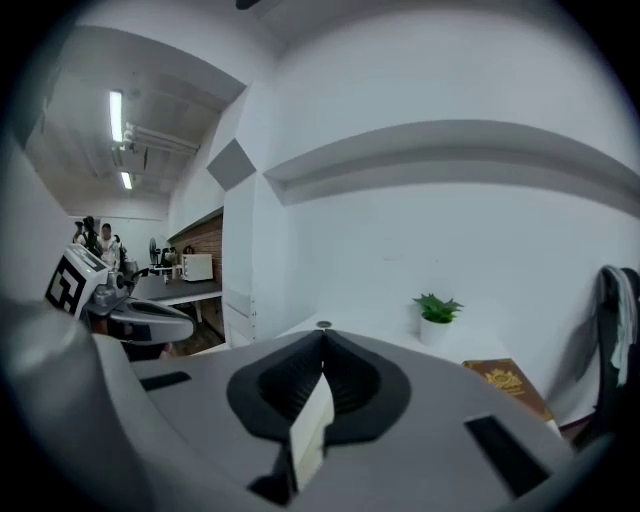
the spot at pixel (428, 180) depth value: 46.4 cm
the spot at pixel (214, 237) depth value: 141.8 cm
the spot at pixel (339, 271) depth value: 67.1 cm
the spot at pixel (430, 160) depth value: 45.0 cm
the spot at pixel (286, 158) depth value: 61.5 cm
